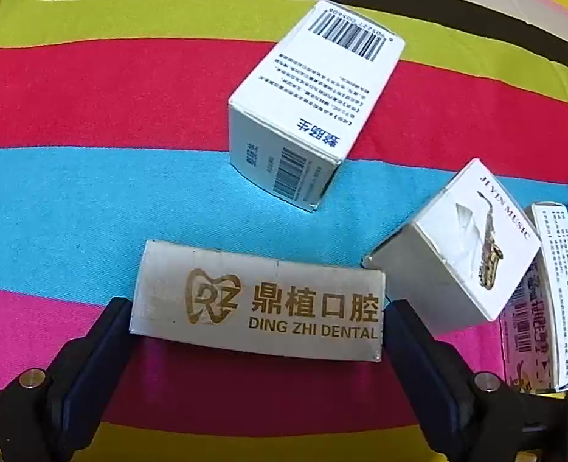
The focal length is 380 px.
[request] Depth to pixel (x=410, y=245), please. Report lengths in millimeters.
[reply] 105
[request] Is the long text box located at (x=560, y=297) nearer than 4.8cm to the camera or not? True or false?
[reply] false
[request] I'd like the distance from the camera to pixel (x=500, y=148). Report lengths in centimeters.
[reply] 17.0
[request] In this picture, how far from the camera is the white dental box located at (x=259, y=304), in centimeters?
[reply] 10.9
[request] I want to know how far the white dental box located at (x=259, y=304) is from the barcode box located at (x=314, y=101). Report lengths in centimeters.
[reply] 6.3
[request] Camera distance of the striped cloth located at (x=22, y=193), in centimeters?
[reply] 12.6
